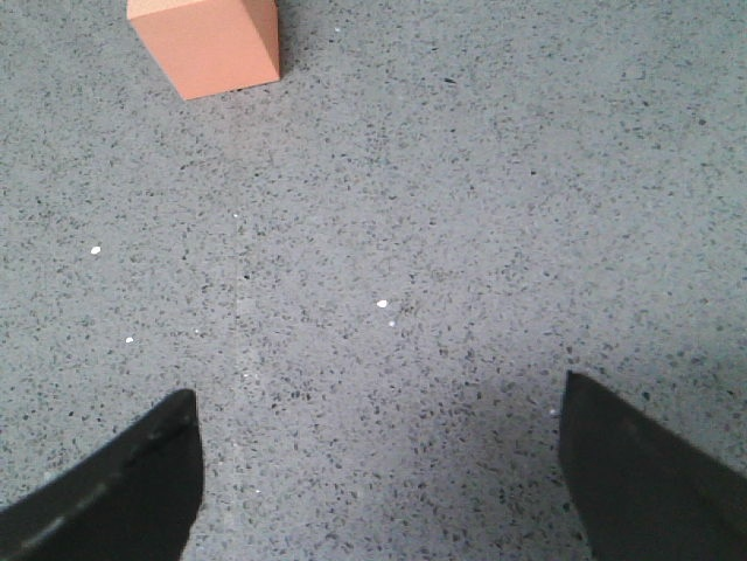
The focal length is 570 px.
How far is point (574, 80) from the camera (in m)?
0.301
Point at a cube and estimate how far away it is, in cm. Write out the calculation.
Pixel: (214, 46)
Opposite edges: (148, 49), (278, 49)
Size in pixels = 278 - 148 = 130 px
True size: about 7.0 cm
Distance from the camera = focal length * true size / size in pixels = 570 * 7.0 / 130 = 30.7 cm
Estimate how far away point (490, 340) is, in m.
0.253
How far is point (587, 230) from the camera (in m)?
0.265
